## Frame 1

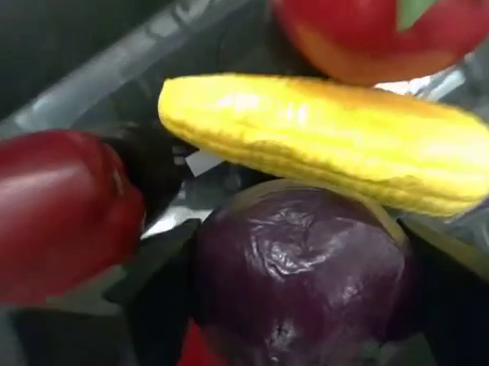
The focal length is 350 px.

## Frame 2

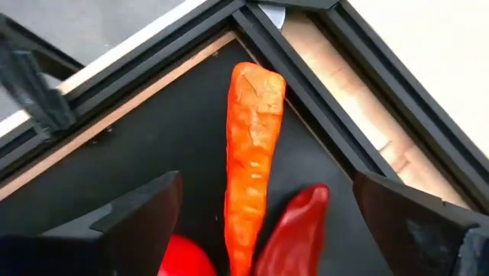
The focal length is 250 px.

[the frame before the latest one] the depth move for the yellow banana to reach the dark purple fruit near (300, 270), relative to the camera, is closer
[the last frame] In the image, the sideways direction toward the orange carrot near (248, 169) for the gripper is left.
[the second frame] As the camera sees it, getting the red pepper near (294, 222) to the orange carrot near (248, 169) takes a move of 29 mm left, 37 mm up and 23 mm back.
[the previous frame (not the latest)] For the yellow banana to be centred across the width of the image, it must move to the left.
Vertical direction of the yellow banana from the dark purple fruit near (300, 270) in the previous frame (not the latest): up
